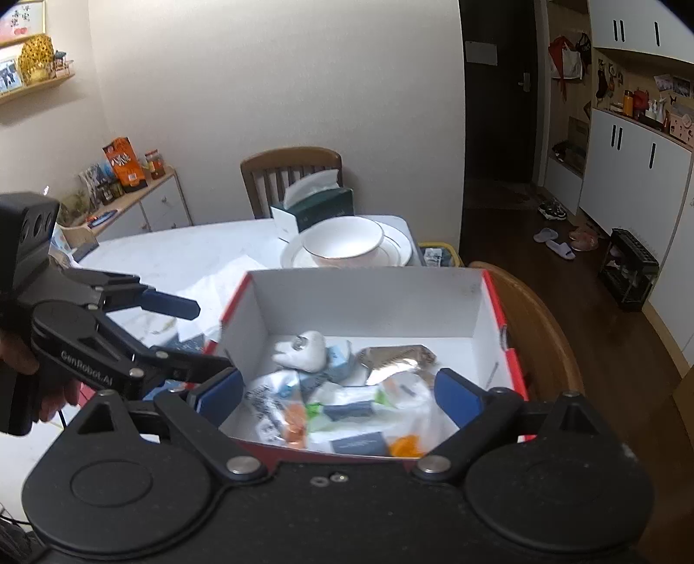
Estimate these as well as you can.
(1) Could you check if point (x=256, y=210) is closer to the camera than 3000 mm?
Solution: Yes
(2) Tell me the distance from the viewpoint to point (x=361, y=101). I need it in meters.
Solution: I'd estimate 1.086 m.
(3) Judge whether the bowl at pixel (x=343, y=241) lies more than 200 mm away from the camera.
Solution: Yes
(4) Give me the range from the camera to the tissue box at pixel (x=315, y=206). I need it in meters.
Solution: I'd estimate 0.593 m.
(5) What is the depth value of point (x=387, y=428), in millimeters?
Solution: Roughly 227 mm.
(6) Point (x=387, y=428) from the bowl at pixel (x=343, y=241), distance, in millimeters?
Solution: 319 mm or so.
